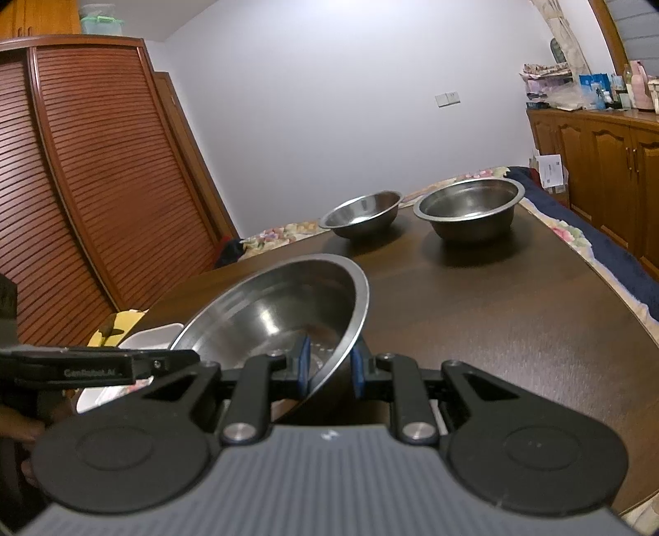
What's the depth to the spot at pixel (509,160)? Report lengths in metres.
1.819 metres
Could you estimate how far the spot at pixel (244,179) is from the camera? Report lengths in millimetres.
2285 millimetres
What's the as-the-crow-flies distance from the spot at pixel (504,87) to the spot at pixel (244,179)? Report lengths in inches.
82.4 inches
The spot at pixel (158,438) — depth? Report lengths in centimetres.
4.8 centimetres
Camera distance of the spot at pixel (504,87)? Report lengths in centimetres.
157.7 centimetres
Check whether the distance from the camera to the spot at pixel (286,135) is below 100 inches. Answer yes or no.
yes
